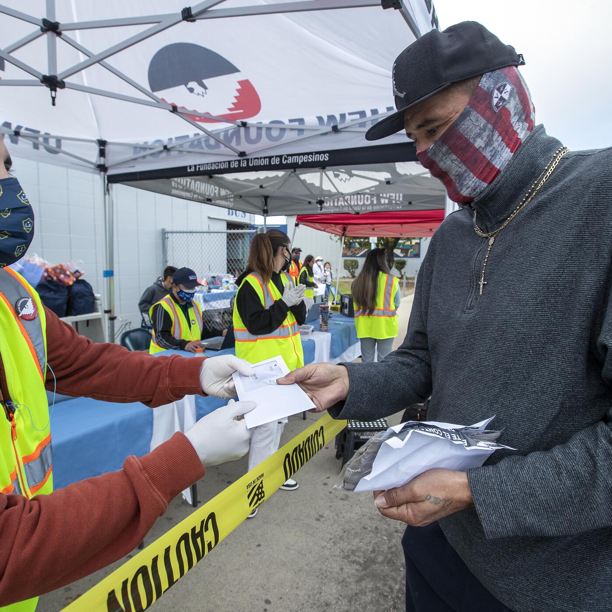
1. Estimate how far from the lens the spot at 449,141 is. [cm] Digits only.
79.8
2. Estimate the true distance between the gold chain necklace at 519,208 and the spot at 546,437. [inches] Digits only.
14.3
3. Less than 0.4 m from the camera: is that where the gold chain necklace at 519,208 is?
No.
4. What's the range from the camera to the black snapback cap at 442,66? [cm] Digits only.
74.7
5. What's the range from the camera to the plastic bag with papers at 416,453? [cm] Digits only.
69.4
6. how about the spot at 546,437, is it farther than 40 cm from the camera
Yes.
